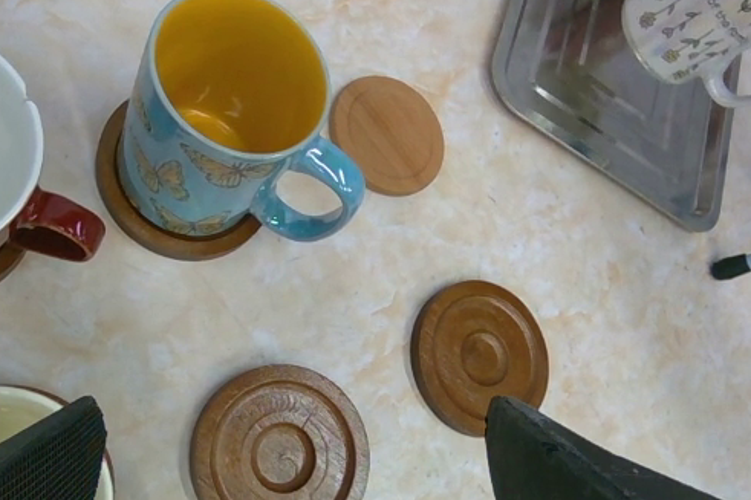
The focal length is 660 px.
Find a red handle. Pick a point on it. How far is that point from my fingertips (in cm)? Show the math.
Where the fingertips would meet: at (293, 414), depth ≈ 14.9 cm
Red handle: at (60, 230), depth ≈ 29.3 cm
Forward = object depth − fingertip depth = 29.3 − 14.9 = 14.4 cm
Right of the fingertips ≈ -10.4 cm
Down from the fingertips ≈ -6.3 cm
Straight-line distance = √(forward² + right² + down²) = √(14.4² + (-10.4)² + (-6.3)²) = 18.8 cm
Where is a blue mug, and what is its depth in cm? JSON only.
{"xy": [227, 113], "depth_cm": 39.0}
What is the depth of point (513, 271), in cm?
49.4
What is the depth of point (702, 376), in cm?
55.0
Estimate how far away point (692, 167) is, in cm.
59.6
